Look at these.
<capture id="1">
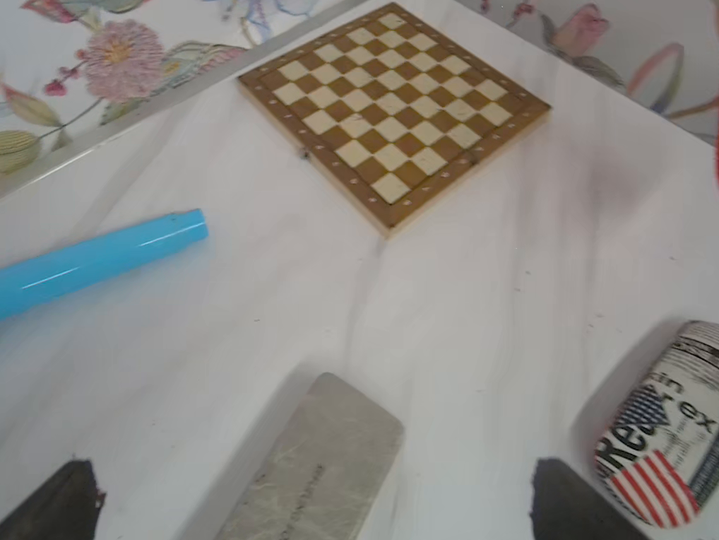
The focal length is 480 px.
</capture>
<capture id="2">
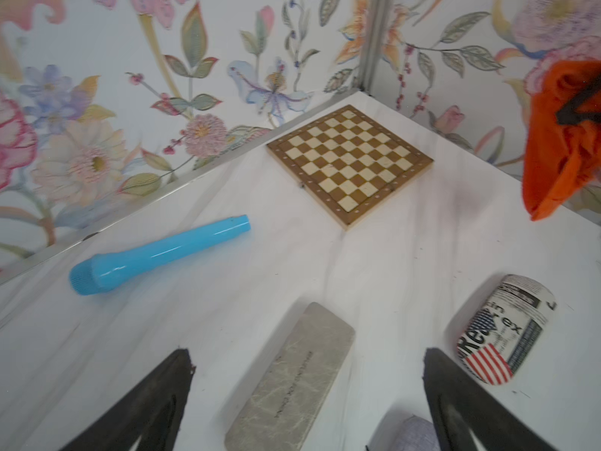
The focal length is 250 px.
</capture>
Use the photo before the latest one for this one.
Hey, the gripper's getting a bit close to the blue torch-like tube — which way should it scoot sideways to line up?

left

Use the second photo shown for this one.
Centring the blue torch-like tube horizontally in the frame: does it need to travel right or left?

right

